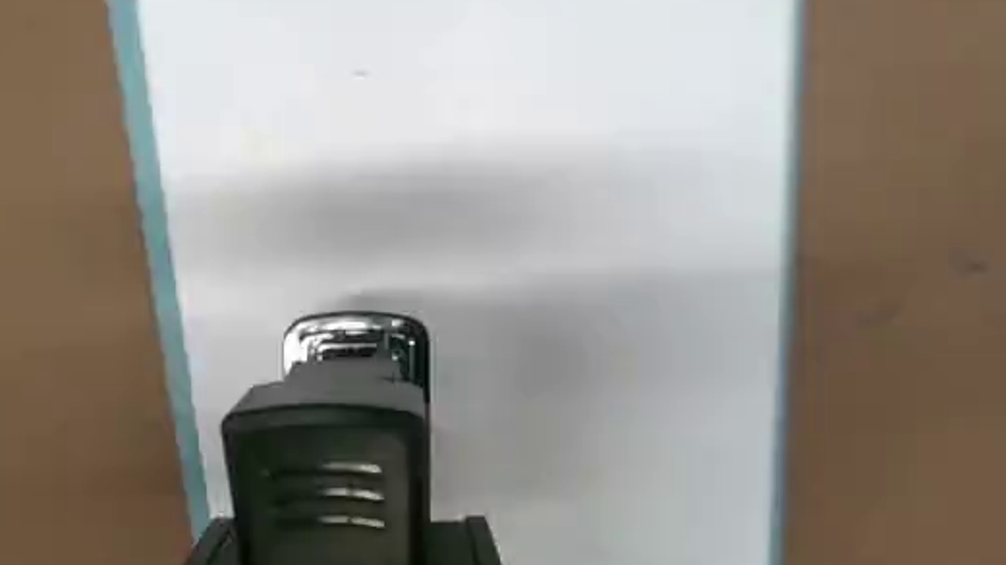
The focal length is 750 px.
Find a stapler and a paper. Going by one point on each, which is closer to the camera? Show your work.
Stapler: at (336, 504), depth ≈ 11.1 cm
Paper: at (510, 137), depth ≈ 24.9 cm
Comparison: 11.1 < 24.9
Closer: stapler
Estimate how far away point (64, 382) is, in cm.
27.1
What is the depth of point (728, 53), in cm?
24.2
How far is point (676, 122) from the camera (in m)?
0.248
